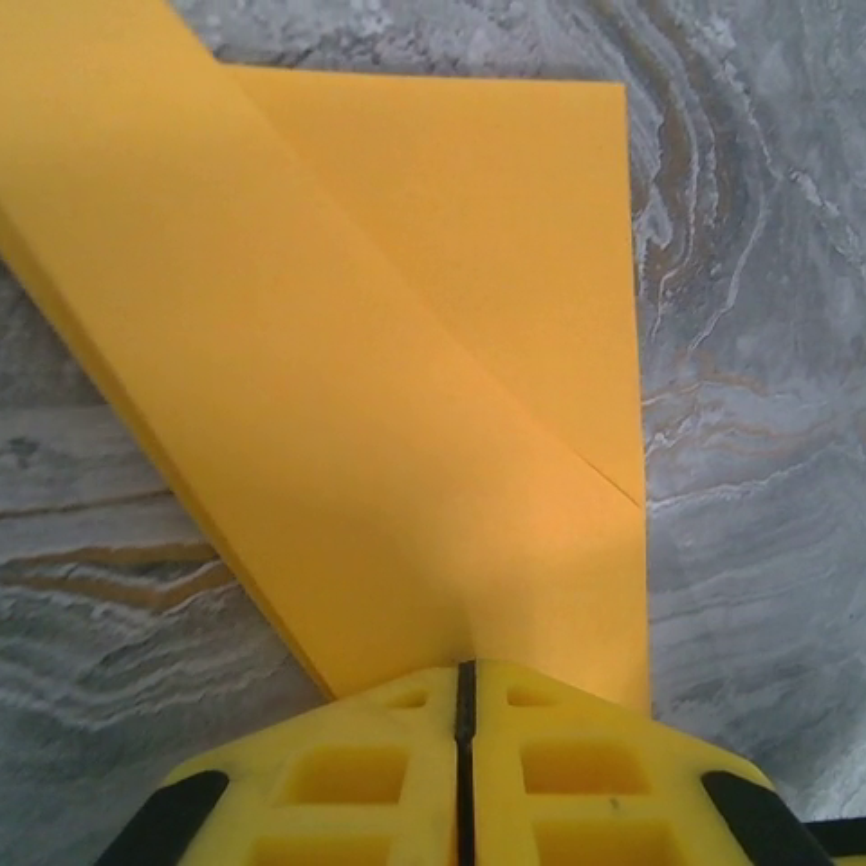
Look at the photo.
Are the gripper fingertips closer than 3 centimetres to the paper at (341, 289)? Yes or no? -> No.
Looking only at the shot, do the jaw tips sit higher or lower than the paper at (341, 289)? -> Lower.
